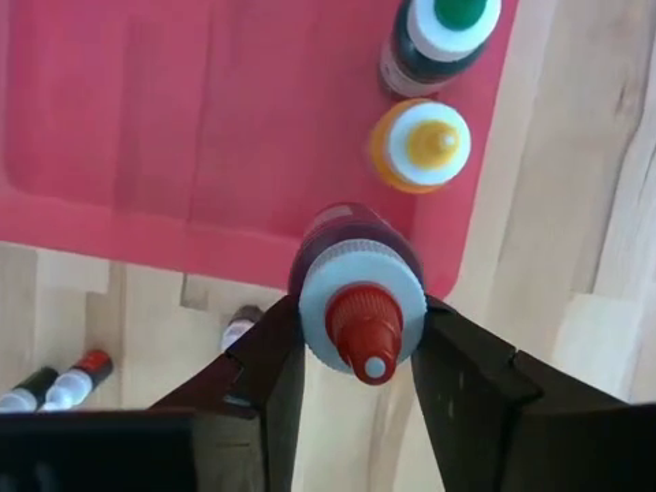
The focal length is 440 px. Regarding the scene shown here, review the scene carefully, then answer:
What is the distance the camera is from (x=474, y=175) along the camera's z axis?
0.24 m

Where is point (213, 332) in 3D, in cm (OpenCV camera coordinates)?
(-6.8, 5.1, 26.2)

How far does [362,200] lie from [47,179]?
179 mm

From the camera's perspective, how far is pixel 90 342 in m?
0.27

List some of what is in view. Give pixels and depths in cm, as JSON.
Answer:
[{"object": "red bottle", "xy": [357, 279], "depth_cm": 9.2}, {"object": "orange bottle", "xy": [420, 144], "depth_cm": 14.1}, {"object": "green bottle", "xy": [443, 40], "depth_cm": 13.9}]

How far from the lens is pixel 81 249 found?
0.26 metres

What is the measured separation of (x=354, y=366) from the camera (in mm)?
81

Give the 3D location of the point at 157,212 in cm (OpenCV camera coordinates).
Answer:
(-9.6, -1.9, 25.0)

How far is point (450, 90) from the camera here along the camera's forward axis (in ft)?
0.77

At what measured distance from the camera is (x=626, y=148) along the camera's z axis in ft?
0.78

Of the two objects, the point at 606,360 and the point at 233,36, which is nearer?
the point at 233,36

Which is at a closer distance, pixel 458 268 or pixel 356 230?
pixel 356 230

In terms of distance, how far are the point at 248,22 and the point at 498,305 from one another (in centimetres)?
20.6

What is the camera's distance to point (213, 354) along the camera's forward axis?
0.27m

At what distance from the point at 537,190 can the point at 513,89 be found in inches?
2.19

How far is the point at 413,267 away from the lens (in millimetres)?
99

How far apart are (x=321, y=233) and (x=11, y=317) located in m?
0.25
